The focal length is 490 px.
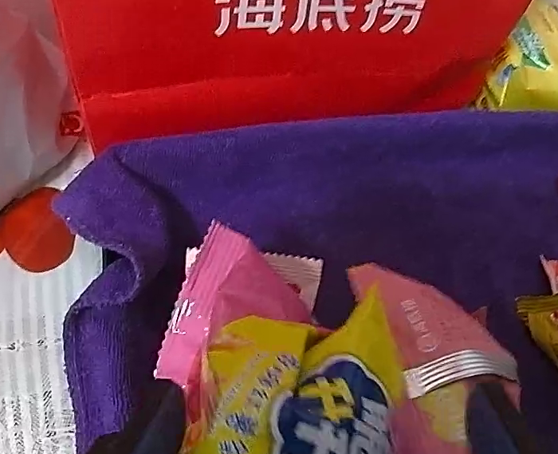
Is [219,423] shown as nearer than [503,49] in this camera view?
Yes

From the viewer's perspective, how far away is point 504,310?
220 millimetres

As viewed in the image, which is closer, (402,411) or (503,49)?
(402,411)

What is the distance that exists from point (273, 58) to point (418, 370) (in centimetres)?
15.2

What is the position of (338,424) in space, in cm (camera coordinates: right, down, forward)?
(1.2, 4.2, 9.7)

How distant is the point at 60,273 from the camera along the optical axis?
21.6cm

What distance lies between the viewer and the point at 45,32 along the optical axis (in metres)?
0.26

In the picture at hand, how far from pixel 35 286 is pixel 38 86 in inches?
3.96

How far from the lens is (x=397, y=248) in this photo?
235 mm

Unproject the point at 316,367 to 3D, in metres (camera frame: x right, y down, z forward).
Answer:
(0.008, 0.032, 0.108)

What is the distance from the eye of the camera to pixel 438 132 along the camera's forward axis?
24.5cm

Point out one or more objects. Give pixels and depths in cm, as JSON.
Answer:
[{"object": "blue label", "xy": [312, 424], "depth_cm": 9.5}, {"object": "purple cloth", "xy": [416, 177], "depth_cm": 25.5}]

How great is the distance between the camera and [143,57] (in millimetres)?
202

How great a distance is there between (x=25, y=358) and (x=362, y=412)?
0.523 feet

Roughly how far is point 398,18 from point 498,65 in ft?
0.36

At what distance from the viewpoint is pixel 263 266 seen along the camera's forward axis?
160 millimetres

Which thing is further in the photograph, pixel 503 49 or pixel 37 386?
pixel 503 49

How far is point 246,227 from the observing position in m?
0.23
